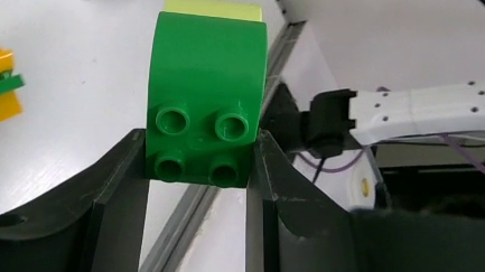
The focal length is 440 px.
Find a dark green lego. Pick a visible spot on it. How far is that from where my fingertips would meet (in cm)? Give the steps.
Where the fingertips would meet: pixel (188, 141), depth ≈ 14.9 cm
Dark green lego: pixel (207, 76), depth ≈ 12.1 cm
Forward = object depth - fingertip depth = 12.1 - 14.9 = -2.8 cm
Right of the fingertips ≈ 0.7 cm
Down from the fingertips ≈ -2.1 cm
Total distance = √(forward² + right² + down²) = √((-2.8)² + 0.7² + (-2.1)²) = 3.6 cm
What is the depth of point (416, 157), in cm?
345.7
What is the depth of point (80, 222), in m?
0.077
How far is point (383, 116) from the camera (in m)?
0.567
